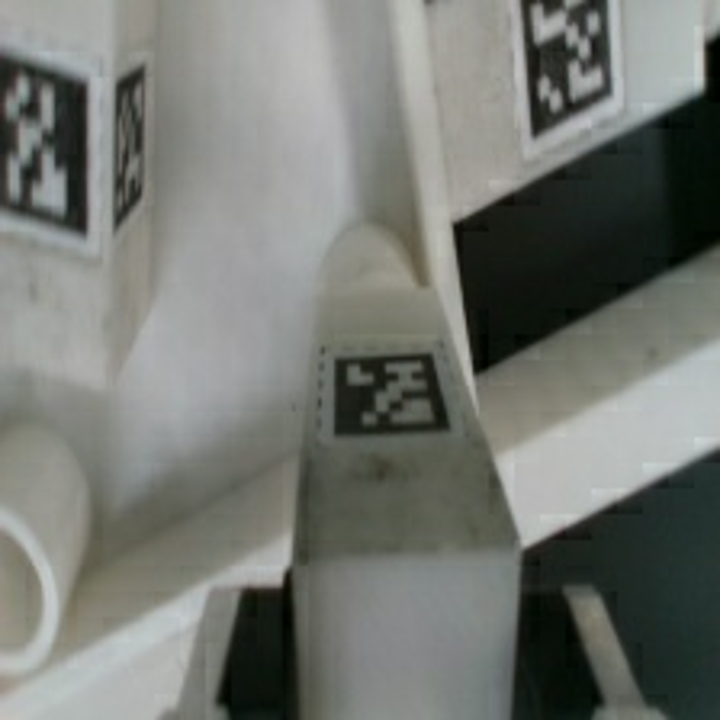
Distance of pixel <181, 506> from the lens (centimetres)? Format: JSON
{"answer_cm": 17.2}
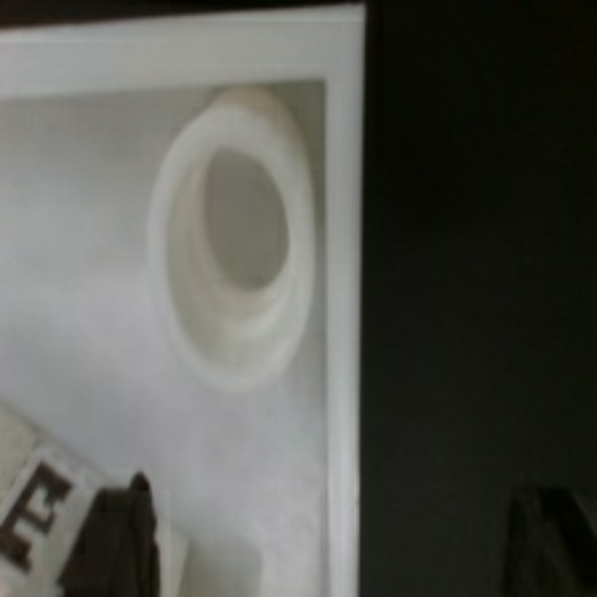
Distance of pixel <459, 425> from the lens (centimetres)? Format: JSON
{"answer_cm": 12.1}
